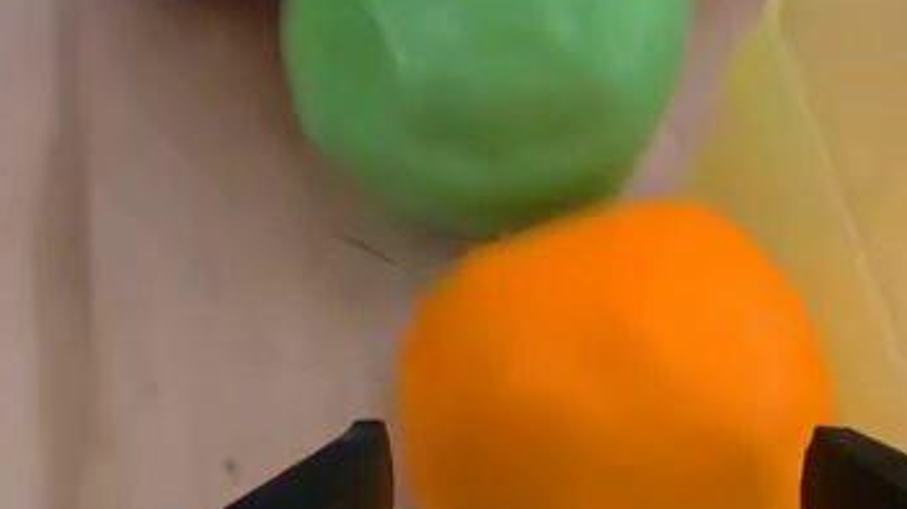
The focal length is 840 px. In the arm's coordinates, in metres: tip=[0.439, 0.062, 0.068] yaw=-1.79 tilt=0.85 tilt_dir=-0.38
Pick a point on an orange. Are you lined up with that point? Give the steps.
Orange: pixel (616, 427)
Spot straight below the gripper: (595, 455)
Gap right in the picture ≈ 0.002 m
Gap up in the picture ≈ 0.003 m
Picture right, in the arm's axes = (cos(yaw), sin(yaw)) = (cos(-1.79), sin(-1.79)) = (-0.217, -0.976)
Picture up, in the arm's axes = (-sin(yaw), cos(yaw)) = (0.976, -0.217)
Move = gap right · picture right + gap up · picture up = 0.002 · (-0.217, -0.976) + 0.003 · (0.976, -0.217) = (0.002, -0.003) m
Goal = tip + move = (0.439, 0.062) + (0.002, -0.003) = (0.441, 0.059) m
Distance to move = √(0.002² + (-0.003)²) = 0.004 m
Lined up (within 0.02 m)? 0.004 < 0.02, so yes
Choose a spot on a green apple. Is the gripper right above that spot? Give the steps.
Green apple: pixel (489, 14)
Spot straight below the gripper: (595, 455)
Gap right in the picture ≈ -0.016 m
Gap up in the picture ≈ 0.066 m
Picture right, in the arm's axes = (cos(yaw), sin(yaw)) = (cos(-1.79), sin(-1.79)) = (-0.217, -0.976)
Picture up, in the arm's axes = (-sin(yaw), cos(yaw)) = (0.976, -0.217)
Move = gap right · picture right + gap up · picture up = -0.016 · (-0.217, -0.976) + 0.066 · (0.976, -0.217) = (0.068, 0.001) m
Goal = tip + move = (0.439, 0.062) + (0.068, 0.001) = (0.507, 0.063) m
Distance to move = √(0.068² + 0.001²) = 0.068 m
Lined up (within 0.02 m)? 0.068 ≥ 0.02, so no
